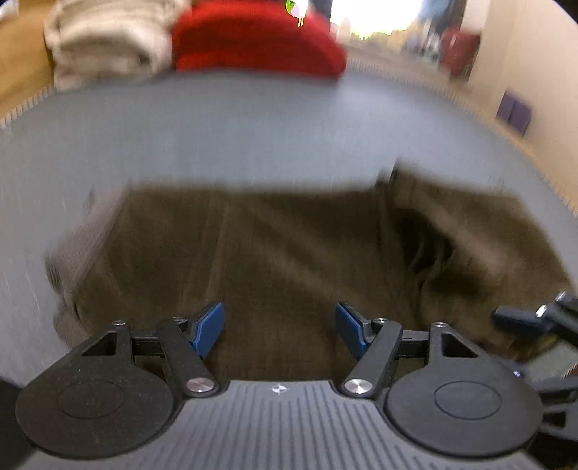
Q1. So how much further back is the spot at pixel (396, 36) than the spot at pixel (385, 119), then?
A1. 56.3 cm.

Q2. In terms of distance from the camera, by what margin does the spot at pixel (382, 42) exceed the spot at pixel (166, 108)?
A2. 71.7 cm.

Q3. Give me the depth of the spot at pixel (470, 44).
A3. 95.4 cm.

Q4. Estimate depth: the spot at pixel (197, 39).
A4. 65.1 cm.

Q5. In this photo, does the spot at pixel (497, 161) lie less than 39 cm from the point the shot was taken from?
A5. No.

